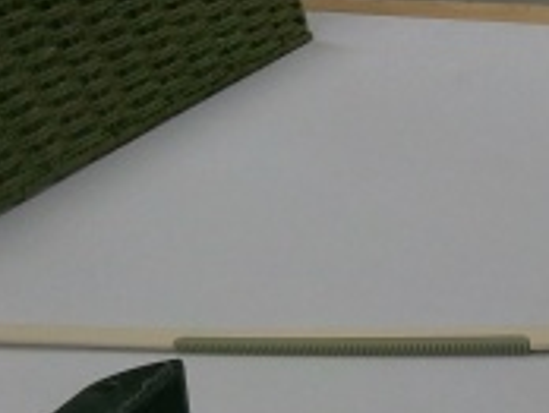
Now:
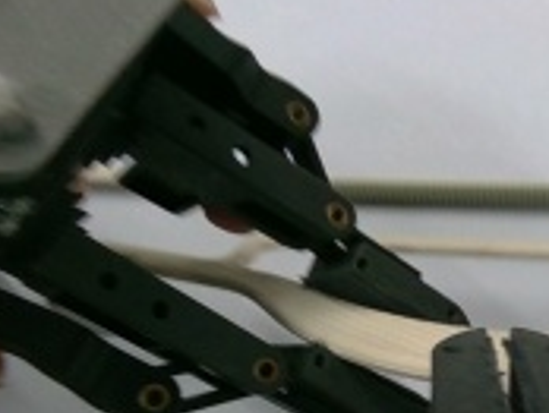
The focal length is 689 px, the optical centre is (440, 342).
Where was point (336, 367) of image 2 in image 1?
moved
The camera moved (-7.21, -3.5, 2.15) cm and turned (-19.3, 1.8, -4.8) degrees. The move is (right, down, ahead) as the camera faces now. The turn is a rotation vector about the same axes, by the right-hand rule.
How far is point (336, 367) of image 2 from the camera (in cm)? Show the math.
Match in image 1: it moved, so can't triangulate
Estimated depth ~ 14.1 cm
